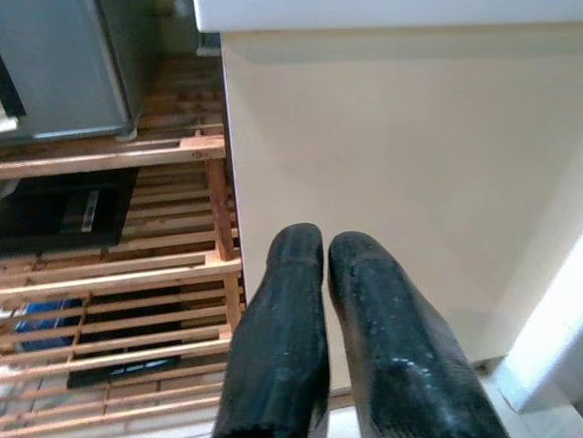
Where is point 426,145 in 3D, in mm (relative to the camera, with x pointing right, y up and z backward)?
(146, 78, -404)

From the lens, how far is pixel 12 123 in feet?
1.215

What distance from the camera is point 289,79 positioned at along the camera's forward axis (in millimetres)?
335

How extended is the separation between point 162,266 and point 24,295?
0.185m

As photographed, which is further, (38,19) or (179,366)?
(179,366)

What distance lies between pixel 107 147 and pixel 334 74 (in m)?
0.252

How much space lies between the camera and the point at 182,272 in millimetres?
549

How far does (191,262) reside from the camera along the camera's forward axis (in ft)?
1.787

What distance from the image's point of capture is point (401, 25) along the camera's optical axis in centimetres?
31.9

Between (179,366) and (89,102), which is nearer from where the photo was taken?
(89,102)

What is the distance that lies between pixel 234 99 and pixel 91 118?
167 millimetres

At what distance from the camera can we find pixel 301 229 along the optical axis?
0.098m

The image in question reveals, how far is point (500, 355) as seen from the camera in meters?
0.771

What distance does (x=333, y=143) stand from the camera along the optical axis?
0.384 meters

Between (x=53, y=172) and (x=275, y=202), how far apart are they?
0.241m

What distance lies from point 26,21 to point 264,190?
0.261 meters

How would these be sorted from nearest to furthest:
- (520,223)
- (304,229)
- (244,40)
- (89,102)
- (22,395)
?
(304,229)
(244,40)
(89,102)
(520,223)
(22,395)

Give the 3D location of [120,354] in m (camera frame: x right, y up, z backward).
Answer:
(-0.330, -0.262, -0.723)

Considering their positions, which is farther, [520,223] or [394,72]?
[520,223]

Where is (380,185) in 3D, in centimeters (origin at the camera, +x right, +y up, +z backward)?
(10.0, 3.8, -42.8)

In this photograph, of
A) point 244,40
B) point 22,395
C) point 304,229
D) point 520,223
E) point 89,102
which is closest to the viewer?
point 304,229

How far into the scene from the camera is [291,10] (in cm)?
29.5

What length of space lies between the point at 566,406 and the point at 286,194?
771 millimetres
